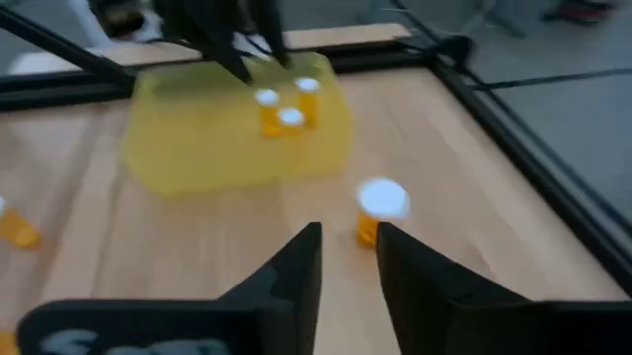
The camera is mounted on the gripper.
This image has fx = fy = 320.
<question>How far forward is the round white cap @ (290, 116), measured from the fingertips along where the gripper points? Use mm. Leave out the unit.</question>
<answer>276</answer>
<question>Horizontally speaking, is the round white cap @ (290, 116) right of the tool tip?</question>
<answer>No.</answer>
